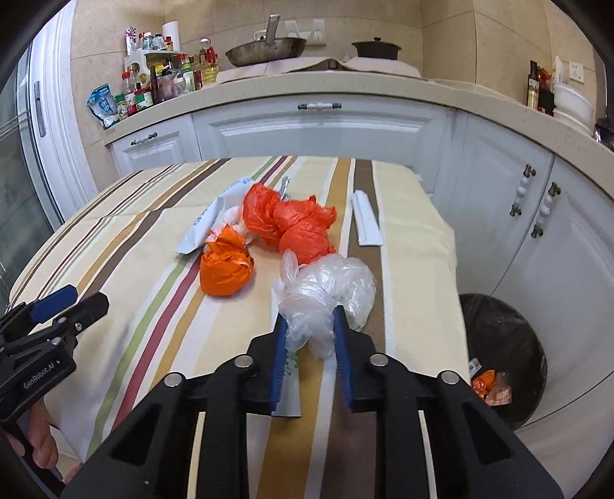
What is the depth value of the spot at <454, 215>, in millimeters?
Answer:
635 mm
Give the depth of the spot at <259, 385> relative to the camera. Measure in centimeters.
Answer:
7.1 cm
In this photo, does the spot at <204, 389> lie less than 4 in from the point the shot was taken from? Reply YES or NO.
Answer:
YES
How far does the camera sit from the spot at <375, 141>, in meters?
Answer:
0.612 m
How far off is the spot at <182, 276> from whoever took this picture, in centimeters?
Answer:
19.3 cm
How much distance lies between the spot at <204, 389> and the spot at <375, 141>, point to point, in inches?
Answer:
27.8 in
